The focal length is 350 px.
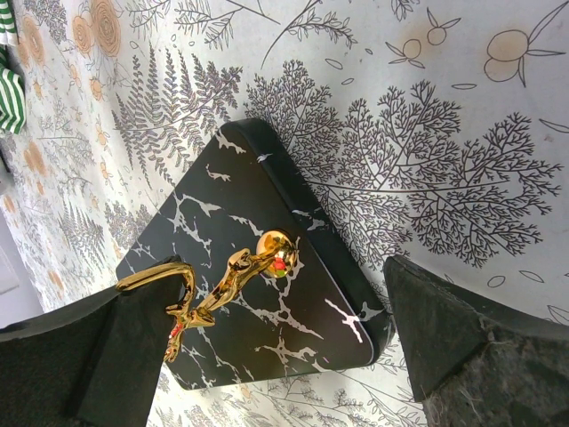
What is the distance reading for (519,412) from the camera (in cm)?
6.7

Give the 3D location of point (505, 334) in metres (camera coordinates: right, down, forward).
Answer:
(0.042, 0.023, 0.067)

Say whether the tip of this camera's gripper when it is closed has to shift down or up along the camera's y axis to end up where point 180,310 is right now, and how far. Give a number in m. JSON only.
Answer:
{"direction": "down", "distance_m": 0.019}

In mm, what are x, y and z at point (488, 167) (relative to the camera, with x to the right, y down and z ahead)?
(71, -18, 122)

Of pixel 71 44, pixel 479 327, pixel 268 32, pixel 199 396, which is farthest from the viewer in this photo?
pixel 199 396

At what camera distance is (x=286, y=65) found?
161 millimetres

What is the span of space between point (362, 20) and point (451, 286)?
4.04 inches

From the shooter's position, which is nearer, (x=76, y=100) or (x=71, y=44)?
(x=71, y=44)

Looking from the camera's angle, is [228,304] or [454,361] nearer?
[454,361]

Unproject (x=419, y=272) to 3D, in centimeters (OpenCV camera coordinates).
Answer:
(4.4, 1.9, 11.7)

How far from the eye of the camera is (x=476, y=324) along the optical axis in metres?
0.077

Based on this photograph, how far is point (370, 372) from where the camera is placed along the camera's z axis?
0.638 feet

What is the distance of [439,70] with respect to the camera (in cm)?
12.2

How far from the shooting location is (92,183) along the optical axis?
357 mm

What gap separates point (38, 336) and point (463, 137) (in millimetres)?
135

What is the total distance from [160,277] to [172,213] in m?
0.123

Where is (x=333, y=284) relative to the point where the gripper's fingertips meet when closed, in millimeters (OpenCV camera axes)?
(22, 12, 12)

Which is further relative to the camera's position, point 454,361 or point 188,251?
point 188,251

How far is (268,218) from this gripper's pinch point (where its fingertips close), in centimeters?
3.1

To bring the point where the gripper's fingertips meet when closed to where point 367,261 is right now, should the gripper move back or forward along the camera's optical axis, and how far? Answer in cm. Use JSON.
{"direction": "forward", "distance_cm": 2.1}

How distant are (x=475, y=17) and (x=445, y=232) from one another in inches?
3.01

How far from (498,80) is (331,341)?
13.3 cm

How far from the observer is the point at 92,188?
14.20 inches

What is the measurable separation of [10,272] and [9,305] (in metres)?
0.082

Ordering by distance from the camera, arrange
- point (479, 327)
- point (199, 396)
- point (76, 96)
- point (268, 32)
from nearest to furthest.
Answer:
point (479, 327) < point (268, 32) < point (76, 96) < point (199, 396)

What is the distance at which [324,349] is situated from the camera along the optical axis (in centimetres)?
18.1

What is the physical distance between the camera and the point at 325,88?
15.2cm
